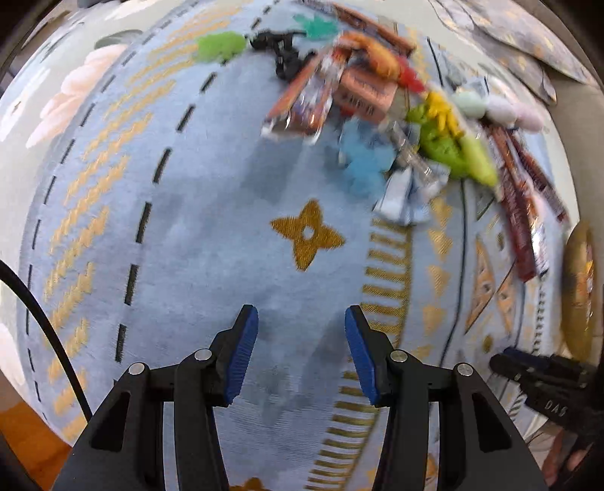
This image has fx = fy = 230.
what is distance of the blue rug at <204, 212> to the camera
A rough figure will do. Around 5 inches
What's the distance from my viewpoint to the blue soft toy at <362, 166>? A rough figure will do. Around 5 inches
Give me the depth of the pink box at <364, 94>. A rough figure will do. Around 5 inches
